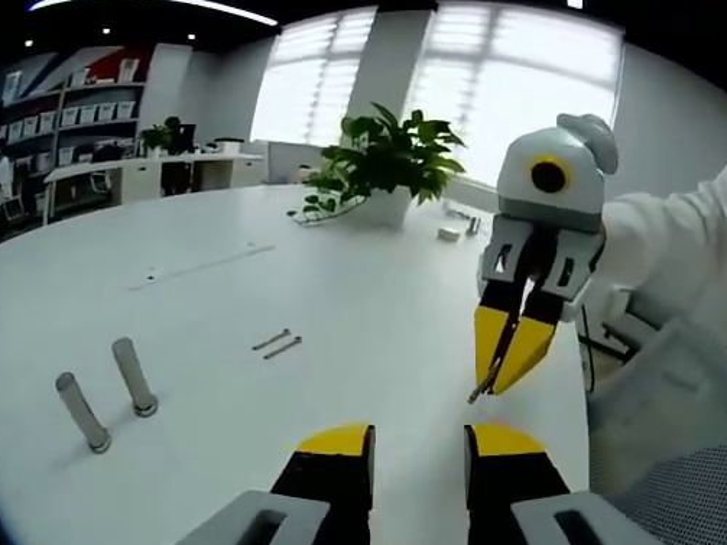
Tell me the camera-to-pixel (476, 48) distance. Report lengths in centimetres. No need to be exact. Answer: 205 cm
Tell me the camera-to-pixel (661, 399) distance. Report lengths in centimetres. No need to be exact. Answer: 17 cm
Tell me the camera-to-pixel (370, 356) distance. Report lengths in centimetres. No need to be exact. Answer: 32 cm
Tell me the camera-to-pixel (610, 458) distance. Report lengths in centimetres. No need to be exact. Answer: 18 cm
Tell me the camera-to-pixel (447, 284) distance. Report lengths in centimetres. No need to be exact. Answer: 55 cm
